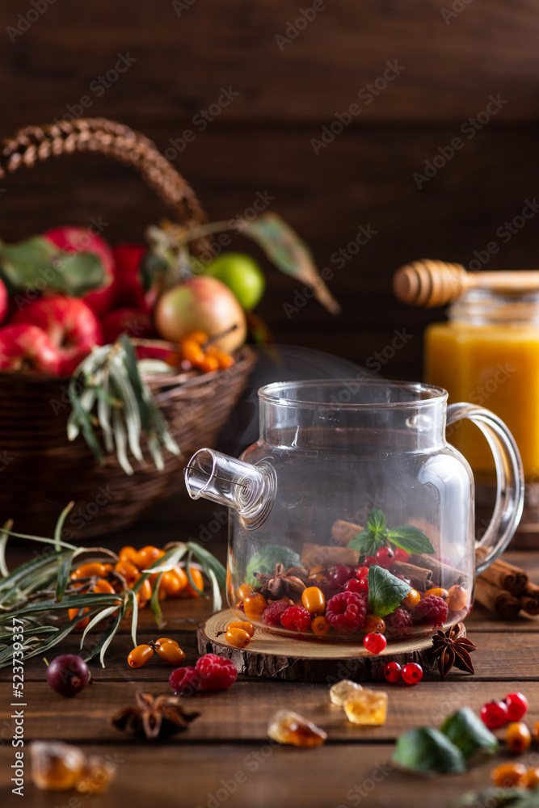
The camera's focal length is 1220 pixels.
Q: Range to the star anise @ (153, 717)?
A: 21.4 inches.
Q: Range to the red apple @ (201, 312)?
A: 34.3 inches.
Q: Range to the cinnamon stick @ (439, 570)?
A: 24.5 inches.
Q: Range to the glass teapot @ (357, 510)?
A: 24.2 inches.
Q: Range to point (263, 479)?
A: 24.5 inches.
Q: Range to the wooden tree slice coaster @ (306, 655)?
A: 23.3 inches.
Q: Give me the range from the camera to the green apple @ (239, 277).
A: 37.7 inches.
